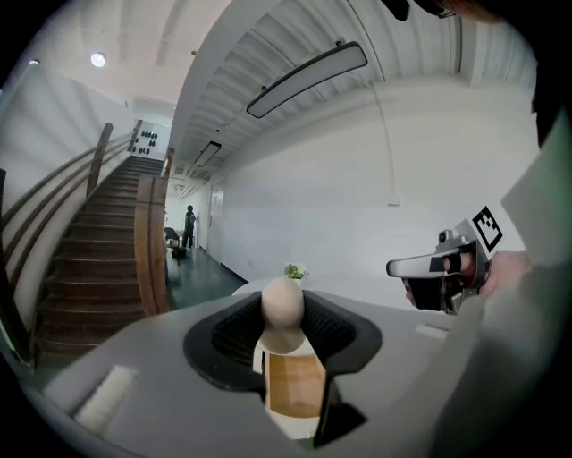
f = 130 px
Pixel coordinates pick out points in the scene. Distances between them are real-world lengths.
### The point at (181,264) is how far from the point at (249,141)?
2.92 meters

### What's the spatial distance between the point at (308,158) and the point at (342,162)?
0.40 meters

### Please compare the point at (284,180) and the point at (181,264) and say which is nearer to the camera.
The point at (284,180)

